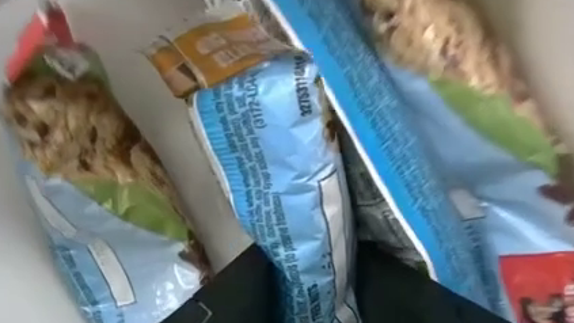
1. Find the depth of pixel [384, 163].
About 8.1 centimetres
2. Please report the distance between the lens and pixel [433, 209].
About 8.8 centimetres
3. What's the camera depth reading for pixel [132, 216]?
About 8.8 centimetres
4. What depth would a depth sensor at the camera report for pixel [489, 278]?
About 9.9 centimetres
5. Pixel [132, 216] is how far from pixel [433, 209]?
About 6.1 centimetres
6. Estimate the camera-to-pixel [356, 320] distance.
About 9.5 centimetres
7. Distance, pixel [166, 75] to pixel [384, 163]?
About 4.3 centimetres
